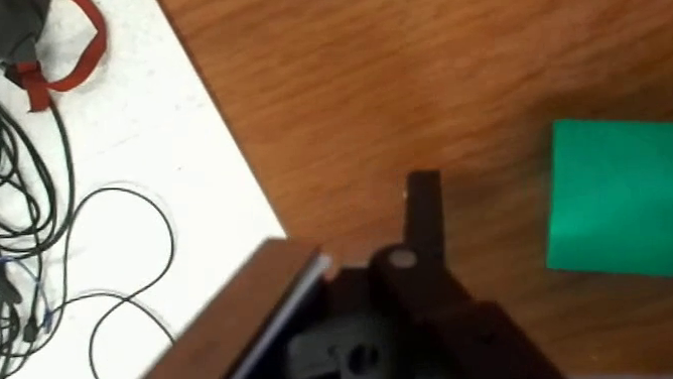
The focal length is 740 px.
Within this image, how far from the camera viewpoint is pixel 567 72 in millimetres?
159

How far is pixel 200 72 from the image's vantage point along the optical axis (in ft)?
0.605

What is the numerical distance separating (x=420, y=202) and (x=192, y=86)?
2.922ft

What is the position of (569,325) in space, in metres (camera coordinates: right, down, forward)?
(0.058, 0.034, 0.182)

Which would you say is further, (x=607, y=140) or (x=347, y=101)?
(x=347, y=101)

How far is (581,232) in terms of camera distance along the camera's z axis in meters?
0.149

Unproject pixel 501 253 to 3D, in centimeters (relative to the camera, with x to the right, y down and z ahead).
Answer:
(4.0, 1.6, 17.9)

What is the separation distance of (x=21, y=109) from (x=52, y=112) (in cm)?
4.5

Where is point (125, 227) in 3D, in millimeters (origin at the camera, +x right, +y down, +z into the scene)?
(-294, 51, 1111)

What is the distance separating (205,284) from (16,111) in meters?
0.350

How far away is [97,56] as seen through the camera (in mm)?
1002

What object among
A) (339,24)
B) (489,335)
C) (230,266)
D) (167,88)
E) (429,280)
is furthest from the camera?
(230,266)

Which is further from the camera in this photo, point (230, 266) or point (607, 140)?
point (230, 266)

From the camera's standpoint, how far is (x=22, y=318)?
1.214m

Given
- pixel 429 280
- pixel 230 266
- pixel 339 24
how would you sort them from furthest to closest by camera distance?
pixel 230 266 → pixel 339 24 → pixel 429 280

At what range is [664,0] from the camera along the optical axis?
0.484 feet

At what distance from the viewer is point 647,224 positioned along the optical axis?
0.475 feet

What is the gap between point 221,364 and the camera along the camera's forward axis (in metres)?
0.101

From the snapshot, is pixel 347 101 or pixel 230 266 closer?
pixel 347 101

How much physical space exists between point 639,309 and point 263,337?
0.109m

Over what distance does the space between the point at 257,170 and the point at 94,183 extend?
0.960 metres

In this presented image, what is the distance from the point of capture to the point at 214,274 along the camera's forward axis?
43.42 inches

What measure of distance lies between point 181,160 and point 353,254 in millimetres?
883
